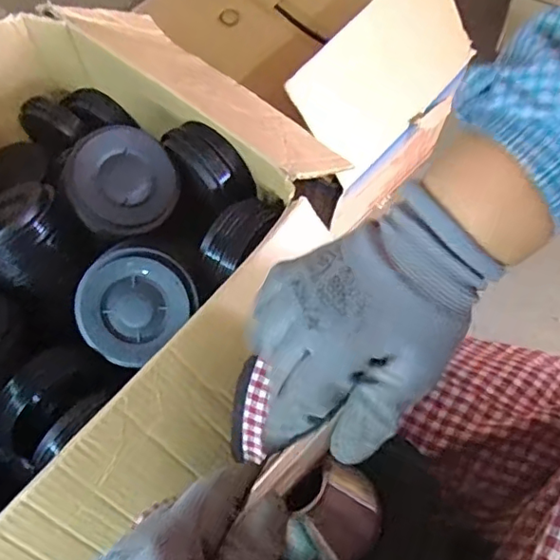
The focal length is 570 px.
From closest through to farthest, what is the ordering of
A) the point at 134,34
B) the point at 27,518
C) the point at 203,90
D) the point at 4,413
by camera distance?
the point at 27,518
the point at 4,413
the point at 203,90
the point at 134,34

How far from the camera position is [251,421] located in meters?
0.439

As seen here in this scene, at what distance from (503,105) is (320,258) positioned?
11.0 centimetres

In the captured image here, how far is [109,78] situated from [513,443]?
0.651 meters

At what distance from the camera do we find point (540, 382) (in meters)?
0.419

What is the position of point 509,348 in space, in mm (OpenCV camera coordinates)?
(183, 55, 457)

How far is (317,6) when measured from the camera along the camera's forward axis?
1396 mm

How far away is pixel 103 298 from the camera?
0.584 meters

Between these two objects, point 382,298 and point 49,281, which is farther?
point 49,281

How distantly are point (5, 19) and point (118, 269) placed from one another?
0.380 m

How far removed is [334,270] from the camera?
0.284m

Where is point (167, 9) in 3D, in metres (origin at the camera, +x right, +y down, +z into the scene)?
(-0.235, -0.567, 1.200)

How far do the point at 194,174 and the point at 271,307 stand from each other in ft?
1.235

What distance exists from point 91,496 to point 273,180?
376 millimetres

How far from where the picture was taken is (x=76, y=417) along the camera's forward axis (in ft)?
1.859

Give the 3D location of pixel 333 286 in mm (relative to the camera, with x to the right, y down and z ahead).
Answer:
(26, 3, 277)

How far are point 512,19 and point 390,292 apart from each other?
57.75 inches

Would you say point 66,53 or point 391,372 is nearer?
point 391,372

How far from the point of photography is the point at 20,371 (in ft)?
1.944

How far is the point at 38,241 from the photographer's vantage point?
632 millimetres

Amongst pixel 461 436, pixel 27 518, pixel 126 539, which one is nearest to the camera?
pixel 126 539

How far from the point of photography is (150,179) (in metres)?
0.647

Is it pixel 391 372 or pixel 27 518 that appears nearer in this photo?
pixel 391 372
